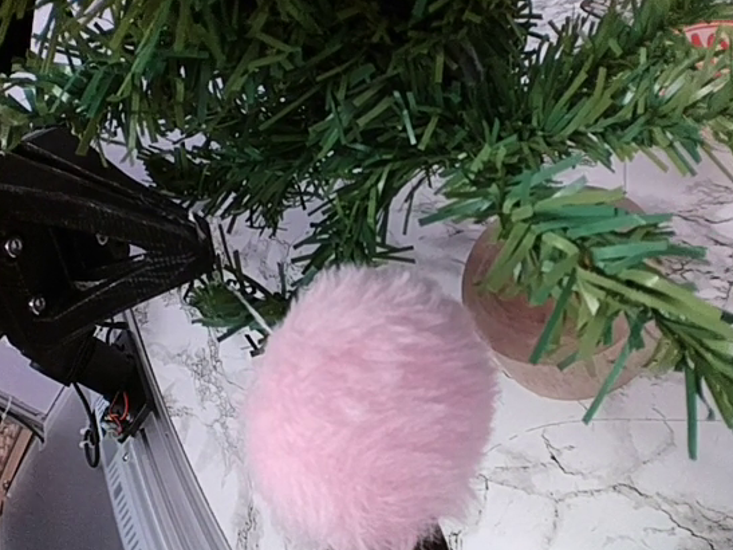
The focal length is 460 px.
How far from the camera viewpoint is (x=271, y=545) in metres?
0.276

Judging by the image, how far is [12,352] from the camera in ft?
1.976

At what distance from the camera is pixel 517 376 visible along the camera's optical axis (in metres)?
0.241

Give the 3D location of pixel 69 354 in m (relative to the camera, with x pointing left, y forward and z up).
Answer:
(0.344, 0.453, -0.092)

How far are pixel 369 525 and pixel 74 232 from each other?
0.130 meters

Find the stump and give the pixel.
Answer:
(536, 345)

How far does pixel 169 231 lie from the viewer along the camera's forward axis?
4.44 inches

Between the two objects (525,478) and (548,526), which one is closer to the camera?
(548,526)

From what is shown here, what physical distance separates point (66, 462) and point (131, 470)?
0.217m

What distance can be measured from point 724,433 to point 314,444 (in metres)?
0.205

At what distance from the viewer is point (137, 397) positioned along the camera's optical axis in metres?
0.474

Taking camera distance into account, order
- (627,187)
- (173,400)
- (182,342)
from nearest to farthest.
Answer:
(627,187), (173,400), (182,342)

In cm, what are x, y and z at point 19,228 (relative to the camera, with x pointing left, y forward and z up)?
(10.5, 11.2, 1.4)

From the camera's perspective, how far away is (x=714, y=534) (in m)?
0.141

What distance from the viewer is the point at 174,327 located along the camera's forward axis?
0.524 m

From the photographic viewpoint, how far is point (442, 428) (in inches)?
2.96

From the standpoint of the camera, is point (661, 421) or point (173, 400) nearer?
point (661, 421)

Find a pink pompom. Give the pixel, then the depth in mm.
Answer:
(369, 413), 74 mm
